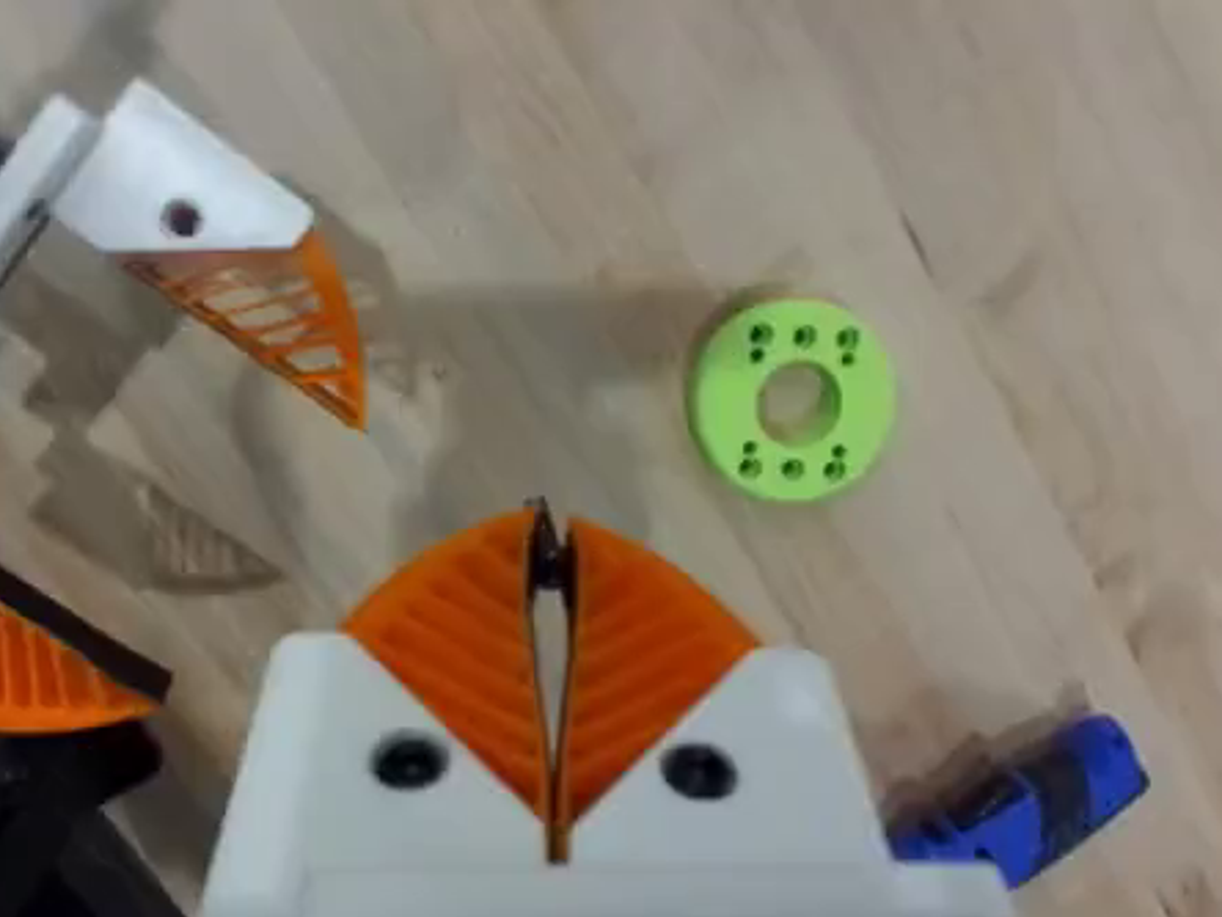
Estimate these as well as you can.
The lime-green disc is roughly 0.093 m across.
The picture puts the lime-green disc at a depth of 0.456 m.
